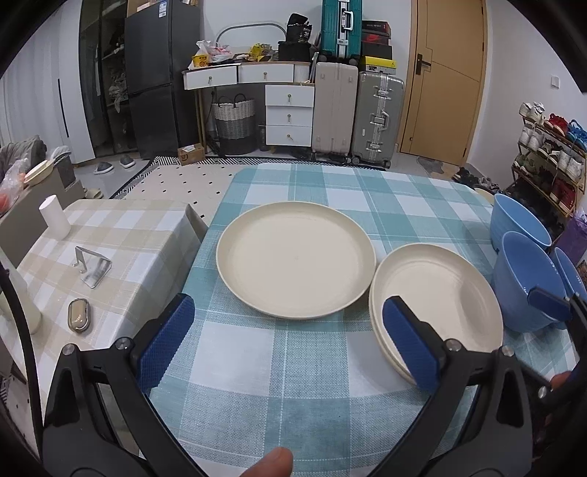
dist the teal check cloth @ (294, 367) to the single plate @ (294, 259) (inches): 6.5
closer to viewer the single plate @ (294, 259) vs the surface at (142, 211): single plate @ (294, 259)
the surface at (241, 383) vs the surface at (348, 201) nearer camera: surface at (241, 383)
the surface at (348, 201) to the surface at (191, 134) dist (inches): 85.8
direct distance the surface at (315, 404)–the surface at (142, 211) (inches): 27.4
